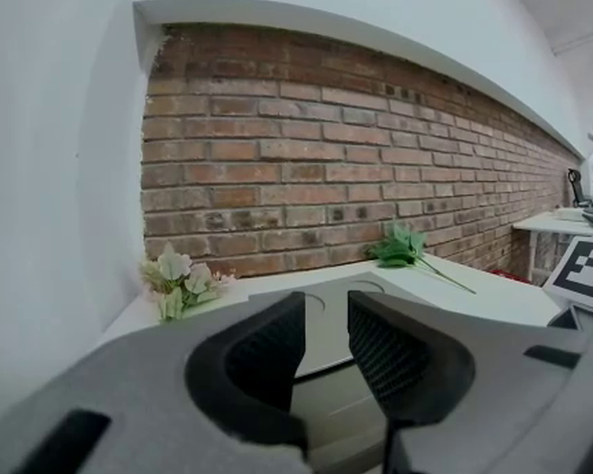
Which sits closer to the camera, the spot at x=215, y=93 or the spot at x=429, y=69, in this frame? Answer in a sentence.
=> Of the spot at x=215, y=93 and the spot at x=429, y=69, nearest the camera position is the spot at x=215, y=93.
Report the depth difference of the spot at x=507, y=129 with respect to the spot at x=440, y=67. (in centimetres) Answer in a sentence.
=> Seen from the camera, the spot at x=507, y=129 lies further off than the spot at x=440, y=67 by about 24.8 centimetres.
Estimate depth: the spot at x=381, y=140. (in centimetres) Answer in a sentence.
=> The spot at x=381, y=140 lies at roughly 55.8 centimetres from the camera.
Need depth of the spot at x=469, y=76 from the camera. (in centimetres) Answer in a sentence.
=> The distance between the lens and the spot at x=469, y=76 is 47.2 centimetres.
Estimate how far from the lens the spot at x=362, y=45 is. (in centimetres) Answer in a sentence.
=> Relative to the camera, the spot at x=362, y=45 sits at a depth of 43.9 centimetres.
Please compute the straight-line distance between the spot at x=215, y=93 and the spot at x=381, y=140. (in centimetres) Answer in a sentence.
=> Between the spot at x=215, y=93 and the spot at x=381, y=140, the distance is 50.3 centimetres.
